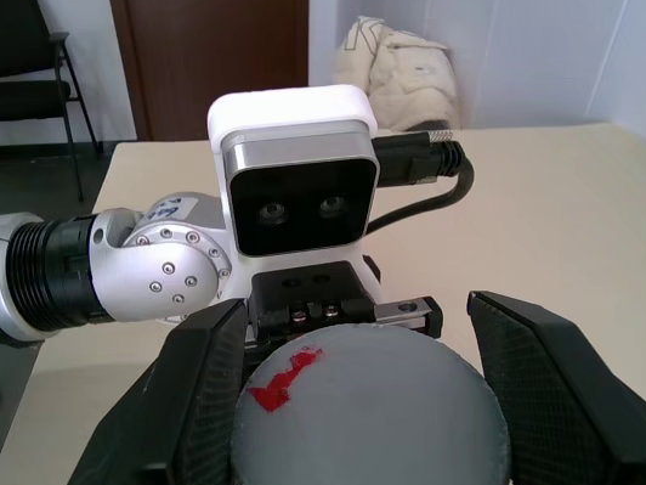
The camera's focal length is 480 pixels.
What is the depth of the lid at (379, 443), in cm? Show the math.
Real span ≈ 4.5 cm
Edge pixels: (232, 443), (509, 443)
Span in the image = 509 - 232 = 277 px
Distance from the camera = focal length × real span / span in the image = 480 × 4.5 / 277 = 7.8 cm
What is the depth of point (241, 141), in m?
0.126
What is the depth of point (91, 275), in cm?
22.2
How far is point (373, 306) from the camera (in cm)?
15.7
